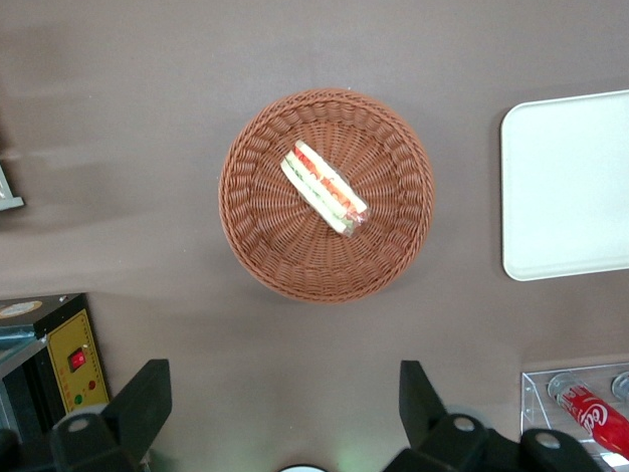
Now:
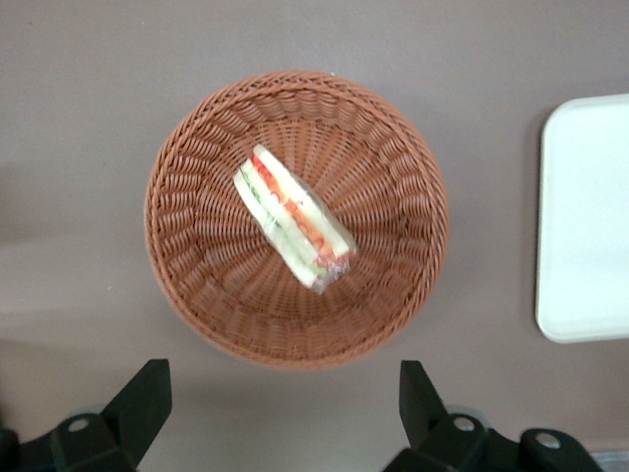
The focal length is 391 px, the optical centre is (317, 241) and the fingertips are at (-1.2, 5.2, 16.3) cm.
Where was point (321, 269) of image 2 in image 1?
[349, 220]
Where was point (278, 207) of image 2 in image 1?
[316, 182]
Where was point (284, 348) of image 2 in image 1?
[318, 289]
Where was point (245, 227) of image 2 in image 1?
[288, 201]
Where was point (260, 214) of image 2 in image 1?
[303, 188]
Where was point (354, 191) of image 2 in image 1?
[366, 172]
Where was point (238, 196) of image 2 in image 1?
[284, 177]
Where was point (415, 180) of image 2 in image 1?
[410, 162]
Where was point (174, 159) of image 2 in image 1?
[240, 151]
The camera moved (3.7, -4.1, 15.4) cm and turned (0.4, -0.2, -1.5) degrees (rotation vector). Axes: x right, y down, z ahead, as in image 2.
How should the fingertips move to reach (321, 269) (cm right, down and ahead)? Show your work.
Same point in image 1: (349, 220)
Lens distortion: small
With the camera's turn undone = (349, 220) rotated by (-0.4, 0.2, 1.5) degrees = (351, 224)
Parallax in y = 224 - 269 = -45 px
Pixels from centre = 224 - 241 = -17 px
Depth = (focal length * move down - pixels from centre * move ahead) / parallax = (391 * (-4.1) - (-17) * 15.4) / (-45) = (-1603.1 - (-261.8)) / (-45) = -1341.3 / (-45) = 29.8 cm
Right of the camera = (x - centre x) * depth / focal length = (321 - 317) * 29.8 / 391 = 0.3 cm
Down from the camera = (y - centre y) * depth / focal length = (269 - 241) * 29.8 / 391 = 2.1 cm
Offset = (right, down, depth) - fingertips = (0.3, 2.1, 29.8) - (-1.2, 5.2, 16.3) = (1.5, -3.1, 13.5) cm
Would closing now pinch that exact spot? no
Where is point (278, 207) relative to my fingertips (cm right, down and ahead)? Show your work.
Same point in image 1: (316, 182)
Lens distortion: small
With the camera's turn undone = (316, 182) rotated by (-0.4, 0.2, 1.5) degrees = (319, 185)
Parallax in x = 319 - 278 = 41 px
Pixels from centre = 319 - 317 = 2 px
Depth = (focal length * move right - pixels from centre * move ahead) / parallax = (391 * 3.7 - 2 * 15.4) / 41 = (1446.7 - 30.8) / 41 = 1415.9 / 41 = 34.5 cm
Right of the camera = (x - centre x) * depth / focal length = (278 - 317) * 34.5 / 391 = -3.4 cm
Down from the camera = (y - centre y) * depth / focal length = (207 - 241) * 34.5 / 391 = -3.0 cm
Offset = (right, down, depth) - fingertips = (-3.4, -3.0, 34.5) - (-1.2, 5.2, 16.3) = (-2.2, -8.2, 18.2) cm
Would closing now pinch that exact spot? no
